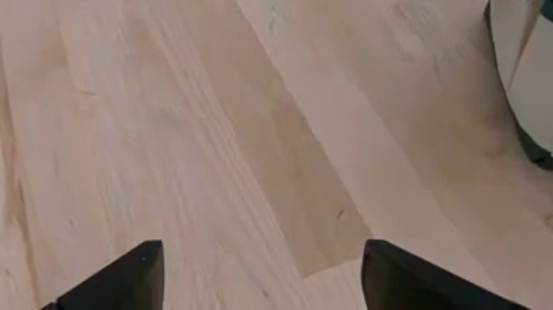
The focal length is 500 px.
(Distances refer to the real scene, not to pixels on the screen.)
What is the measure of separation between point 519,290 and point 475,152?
0.09 meters

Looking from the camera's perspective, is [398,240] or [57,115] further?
[57,115]

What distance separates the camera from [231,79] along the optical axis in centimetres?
35.4

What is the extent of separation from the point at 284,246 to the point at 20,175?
0.567 feet

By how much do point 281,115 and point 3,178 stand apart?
18.5 centimetres

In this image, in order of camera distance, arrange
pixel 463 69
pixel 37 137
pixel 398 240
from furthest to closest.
pixel 463 69 > pixel 37 137 > pixel 398 240

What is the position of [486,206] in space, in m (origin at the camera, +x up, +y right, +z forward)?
(-0.030, 0.120, 0.305)

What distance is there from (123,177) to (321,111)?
137mm

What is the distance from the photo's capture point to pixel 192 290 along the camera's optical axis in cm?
26.4

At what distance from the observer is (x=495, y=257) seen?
0.941 ft

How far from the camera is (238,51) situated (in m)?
0.37

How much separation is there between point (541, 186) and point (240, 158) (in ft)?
0.59

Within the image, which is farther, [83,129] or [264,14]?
[264,14]

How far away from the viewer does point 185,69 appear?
358 millimetres

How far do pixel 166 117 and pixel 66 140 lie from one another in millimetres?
68

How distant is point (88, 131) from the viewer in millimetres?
322

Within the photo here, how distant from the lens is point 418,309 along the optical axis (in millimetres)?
84

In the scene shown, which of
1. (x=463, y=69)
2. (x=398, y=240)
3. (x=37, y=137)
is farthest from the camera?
(x=463, y=69)

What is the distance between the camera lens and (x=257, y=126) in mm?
331

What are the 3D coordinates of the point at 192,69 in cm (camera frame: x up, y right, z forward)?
(6.2, -6.1, 35.8)

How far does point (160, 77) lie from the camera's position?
35.2cm

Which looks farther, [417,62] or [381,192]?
[417,62]

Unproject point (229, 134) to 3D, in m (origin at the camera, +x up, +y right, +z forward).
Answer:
(0.013, -0.032, 0.326)
